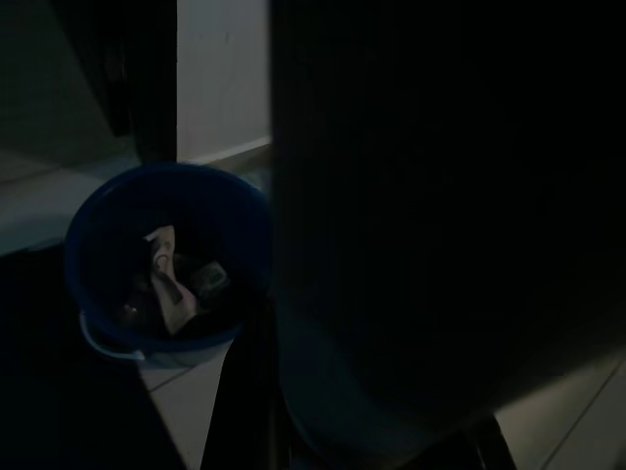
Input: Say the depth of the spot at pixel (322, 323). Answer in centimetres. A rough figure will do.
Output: 7
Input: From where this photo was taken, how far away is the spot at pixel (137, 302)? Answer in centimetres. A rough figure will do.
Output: 68
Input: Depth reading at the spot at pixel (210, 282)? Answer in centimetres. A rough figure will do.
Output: 77
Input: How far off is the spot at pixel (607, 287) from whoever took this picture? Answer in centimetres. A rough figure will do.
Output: 8
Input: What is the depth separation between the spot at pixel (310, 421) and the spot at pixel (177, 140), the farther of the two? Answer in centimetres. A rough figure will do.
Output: 69
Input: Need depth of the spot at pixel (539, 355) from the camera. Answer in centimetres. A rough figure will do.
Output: 6
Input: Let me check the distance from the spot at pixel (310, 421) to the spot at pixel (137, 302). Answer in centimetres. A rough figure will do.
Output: 68
